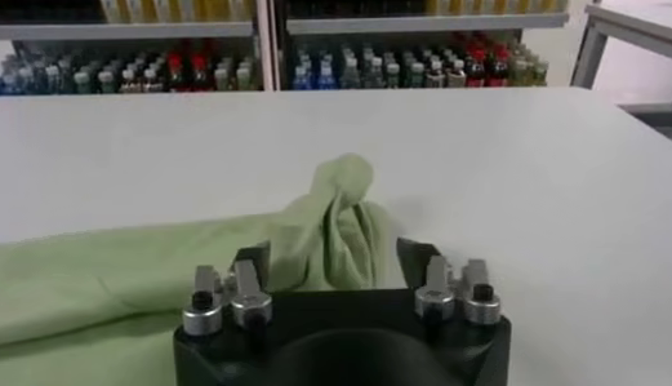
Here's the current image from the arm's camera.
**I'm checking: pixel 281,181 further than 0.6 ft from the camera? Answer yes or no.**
yes

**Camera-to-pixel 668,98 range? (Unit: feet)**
7 ft

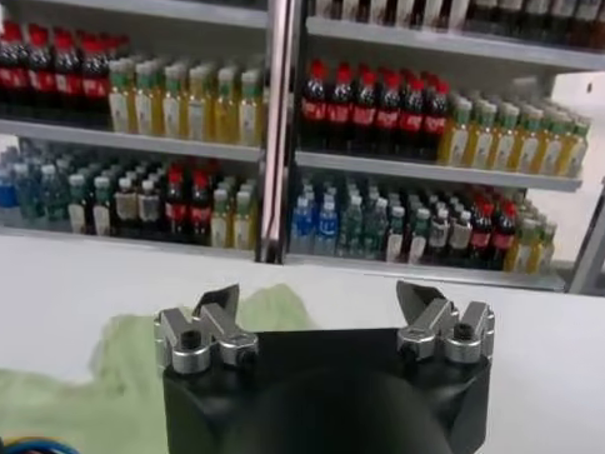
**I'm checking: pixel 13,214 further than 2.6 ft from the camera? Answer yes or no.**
yes

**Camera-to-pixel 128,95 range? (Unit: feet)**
4 ft

